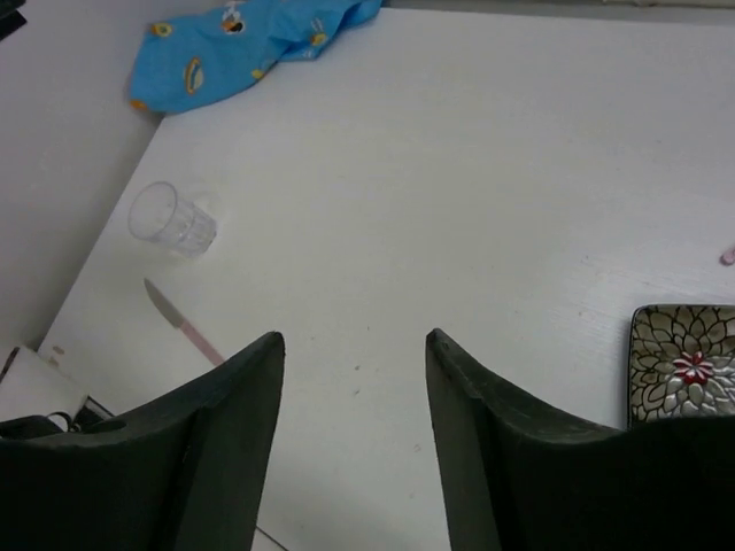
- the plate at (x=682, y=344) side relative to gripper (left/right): right
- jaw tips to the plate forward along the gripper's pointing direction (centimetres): 13
